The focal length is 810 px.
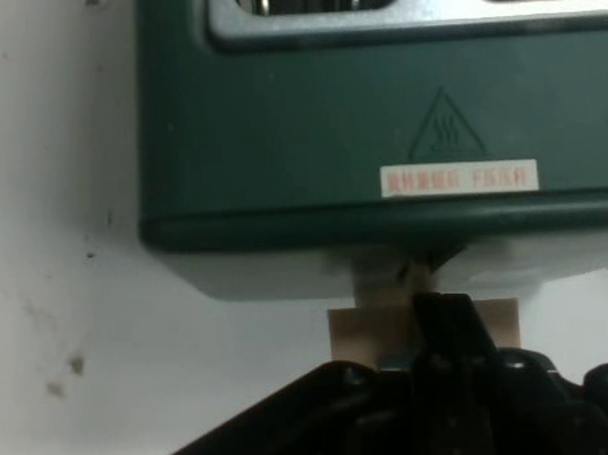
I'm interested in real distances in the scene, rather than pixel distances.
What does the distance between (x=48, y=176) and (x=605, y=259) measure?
0.684 ft

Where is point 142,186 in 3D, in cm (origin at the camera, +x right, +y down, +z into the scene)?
(-3.3, -0.8, 16.3)

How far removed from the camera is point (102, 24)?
328 mm

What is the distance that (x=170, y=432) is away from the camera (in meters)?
0.303

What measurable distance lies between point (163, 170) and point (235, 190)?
0.015m

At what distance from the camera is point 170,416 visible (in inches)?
11.96

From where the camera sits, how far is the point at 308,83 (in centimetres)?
15.9

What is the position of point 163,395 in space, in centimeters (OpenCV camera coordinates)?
(-5.2, 6.3, 30.5)

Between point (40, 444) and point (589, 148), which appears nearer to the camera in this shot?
point (589, 148)

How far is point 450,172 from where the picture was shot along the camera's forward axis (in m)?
0.157

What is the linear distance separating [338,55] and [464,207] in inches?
1.54

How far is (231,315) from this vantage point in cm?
31.0

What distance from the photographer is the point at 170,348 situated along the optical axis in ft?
1.010

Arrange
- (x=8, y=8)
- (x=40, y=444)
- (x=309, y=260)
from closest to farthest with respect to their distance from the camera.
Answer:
(x=309, y=260), (x=40, y=444), (x=8, y=8)

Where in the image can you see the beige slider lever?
(369, 334)

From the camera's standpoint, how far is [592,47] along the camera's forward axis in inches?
6.31

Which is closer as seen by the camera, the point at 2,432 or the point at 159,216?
the point at 159,216

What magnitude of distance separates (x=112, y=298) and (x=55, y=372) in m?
0.034
